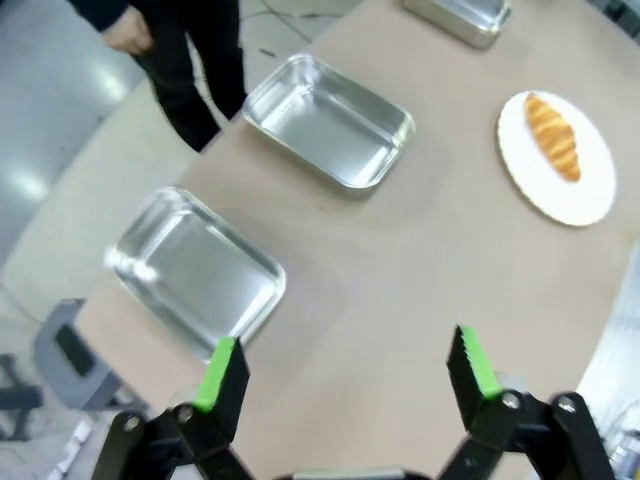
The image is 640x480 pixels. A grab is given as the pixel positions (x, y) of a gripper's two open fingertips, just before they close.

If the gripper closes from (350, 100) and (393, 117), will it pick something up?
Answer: No

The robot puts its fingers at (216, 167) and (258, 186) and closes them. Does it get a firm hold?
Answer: No

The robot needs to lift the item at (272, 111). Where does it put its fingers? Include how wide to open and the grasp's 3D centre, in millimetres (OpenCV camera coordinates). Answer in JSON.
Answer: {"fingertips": [[291, 171], [320, 137]], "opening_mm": 58, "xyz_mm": [-17, -110, 429]}

